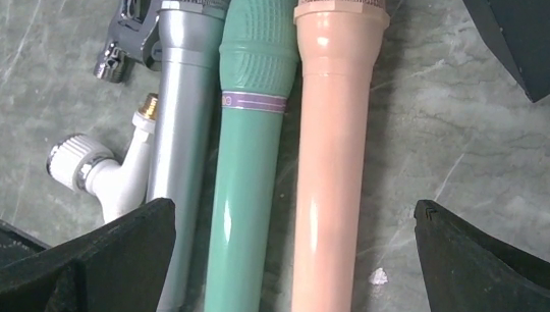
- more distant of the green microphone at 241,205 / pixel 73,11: pixel 73,11
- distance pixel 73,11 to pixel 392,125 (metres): 0.284
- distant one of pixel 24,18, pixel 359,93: pixel 24,18
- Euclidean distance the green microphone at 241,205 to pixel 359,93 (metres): 0.089
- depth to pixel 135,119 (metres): 0.296
